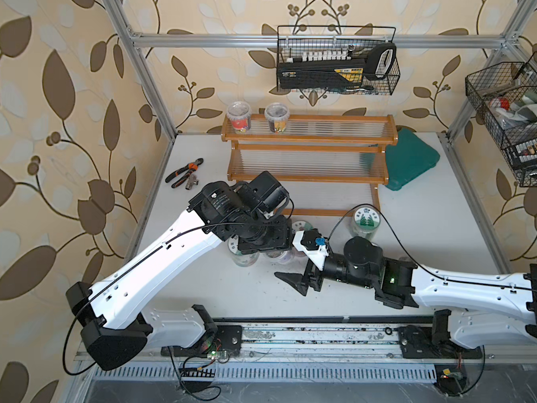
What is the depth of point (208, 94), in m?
1.11
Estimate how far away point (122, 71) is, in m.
0.94
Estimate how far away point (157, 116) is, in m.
1.16
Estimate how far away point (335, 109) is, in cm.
115.8
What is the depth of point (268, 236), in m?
0.57
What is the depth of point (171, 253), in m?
0.42
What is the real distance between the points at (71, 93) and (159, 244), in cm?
55.7
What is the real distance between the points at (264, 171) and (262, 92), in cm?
64.8
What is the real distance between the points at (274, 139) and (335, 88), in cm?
25.2
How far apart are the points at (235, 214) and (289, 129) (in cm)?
84.0
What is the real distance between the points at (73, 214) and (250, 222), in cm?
52.3
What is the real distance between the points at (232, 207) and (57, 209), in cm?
51.5
